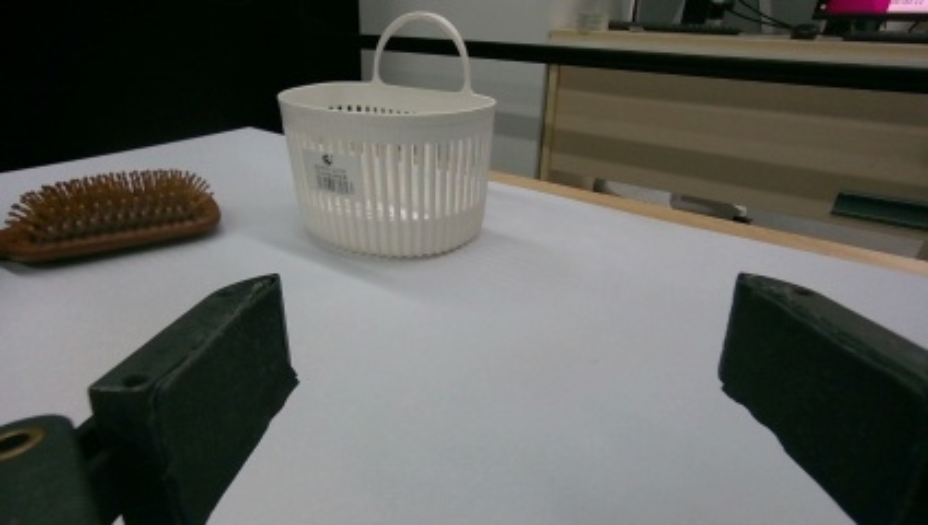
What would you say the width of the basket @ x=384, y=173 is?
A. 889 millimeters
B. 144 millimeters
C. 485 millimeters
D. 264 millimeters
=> B
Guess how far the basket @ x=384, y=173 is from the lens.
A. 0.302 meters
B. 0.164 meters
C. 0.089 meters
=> A
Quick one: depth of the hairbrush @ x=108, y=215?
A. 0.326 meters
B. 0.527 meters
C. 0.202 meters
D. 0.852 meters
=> A
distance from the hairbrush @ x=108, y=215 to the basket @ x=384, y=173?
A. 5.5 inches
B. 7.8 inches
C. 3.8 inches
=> B
